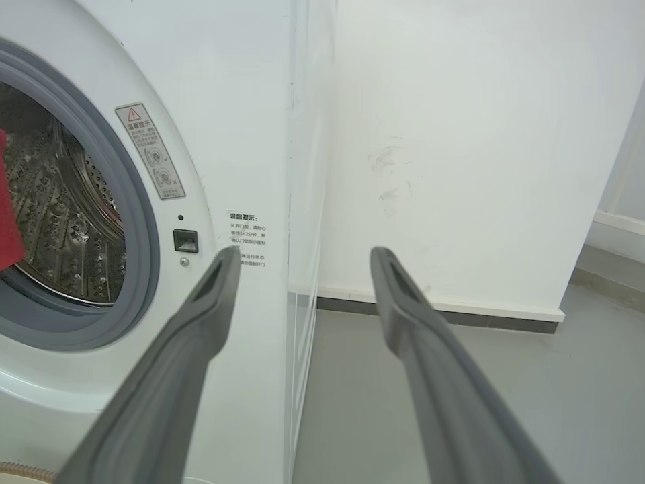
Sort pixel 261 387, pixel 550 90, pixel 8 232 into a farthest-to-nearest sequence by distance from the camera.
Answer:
1. pixel 550 90
2. pixel 261 387
3. pixel 8 232

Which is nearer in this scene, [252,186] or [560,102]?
[252,186]

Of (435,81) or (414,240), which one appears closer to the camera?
(435,81)

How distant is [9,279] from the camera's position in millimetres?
434

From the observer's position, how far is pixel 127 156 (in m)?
0.277

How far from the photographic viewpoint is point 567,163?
82.7cm

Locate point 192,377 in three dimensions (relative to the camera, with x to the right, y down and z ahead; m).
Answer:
(-0.029, 0.031, 0.073)

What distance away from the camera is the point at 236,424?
379 mm

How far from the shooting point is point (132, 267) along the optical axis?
1.022 feet

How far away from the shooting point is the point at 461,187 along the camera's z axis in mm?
872

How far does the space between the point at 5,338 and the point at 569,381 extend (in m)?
1.130

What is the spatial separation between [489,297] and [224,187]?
92.8 centimetres

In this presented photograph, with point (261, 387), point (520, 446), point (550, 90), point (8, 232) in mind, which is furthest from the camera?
point (550, 90)

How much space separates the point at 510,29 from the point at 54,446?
1152 mm

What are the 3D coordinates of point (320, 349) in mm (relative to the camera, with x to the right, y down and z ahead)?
(-6, 286, 885)

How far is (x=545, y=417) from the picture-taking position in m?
0.729

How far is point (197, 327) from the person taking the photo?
80 millimetres

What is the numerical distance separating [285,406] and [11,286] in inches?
16.75

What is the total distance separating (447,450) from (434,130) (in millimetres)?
864

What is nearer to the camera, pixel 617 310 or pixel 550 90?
pixel 550 90

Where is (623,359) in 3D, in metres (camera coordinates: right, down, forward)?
(0.811, 0.319, 0.906)

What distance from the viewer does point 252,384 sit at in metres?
0.348

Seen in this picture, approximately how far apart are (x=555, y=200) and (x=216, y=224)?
903 millimetres
